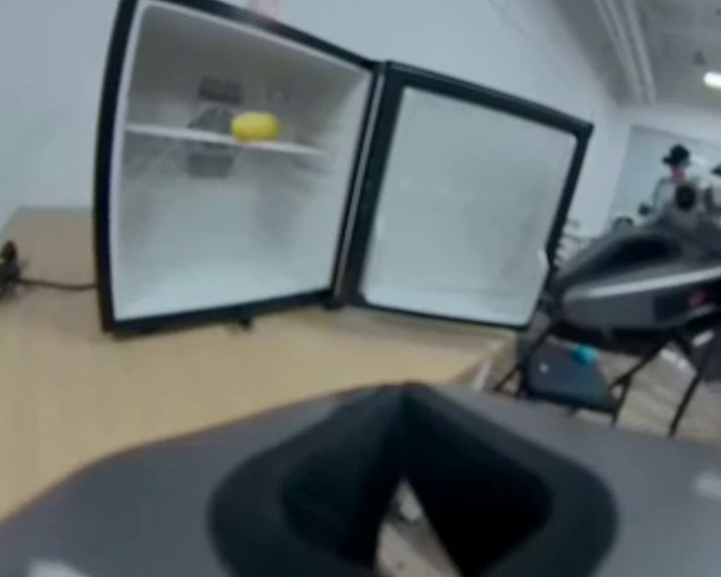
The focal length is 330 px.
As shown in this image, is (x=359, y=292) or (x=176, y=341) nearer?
(x=176, y=341)

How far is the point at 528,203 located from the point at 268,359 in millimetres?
535

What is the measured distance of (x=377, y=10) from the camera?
1.144 metres

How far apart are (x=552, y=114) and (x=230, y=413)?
695mm

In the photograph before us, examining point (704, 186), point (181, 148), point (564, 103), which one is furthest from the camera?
point (564, 103)

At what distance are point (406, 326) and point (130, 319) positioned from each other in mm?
496

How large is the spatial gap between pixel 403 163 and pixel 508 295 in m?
0.336

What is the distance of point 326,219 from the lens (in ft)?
2.103

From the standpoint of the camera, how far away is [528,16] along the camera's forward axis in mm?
1728

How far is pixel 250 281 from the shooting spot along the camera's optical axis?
630 mm

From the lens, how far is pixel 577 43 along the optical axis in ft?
7.641

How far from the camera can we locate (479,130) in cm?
51.8

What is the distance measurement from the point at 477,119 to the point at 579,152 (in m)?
0.218

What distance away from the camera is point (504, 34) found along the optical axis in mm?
1668

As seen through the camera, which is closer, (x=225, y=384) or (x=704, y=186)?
(x=704, y=186)

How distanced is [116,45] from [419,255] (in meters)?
0.562

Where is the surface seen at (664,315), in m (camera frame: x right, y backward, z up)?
(0.166, -0.146, -0.023)

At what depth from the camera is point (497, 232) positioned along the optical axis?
1.970ft

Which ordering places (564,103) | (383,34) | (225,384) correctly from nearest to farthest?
(225,384) → (383,34) → (564,103)

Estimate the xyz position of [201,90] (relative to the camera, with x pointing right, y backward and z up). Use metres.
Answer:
(-0.308, -0.530, 0.355)

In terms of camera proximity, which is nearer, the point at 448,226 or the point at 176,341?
the point at 176,341

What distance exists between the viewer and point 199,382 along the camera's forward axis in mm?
453

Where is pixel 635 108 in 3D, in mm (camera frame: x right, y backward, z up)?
(4008, -3464, 2472)
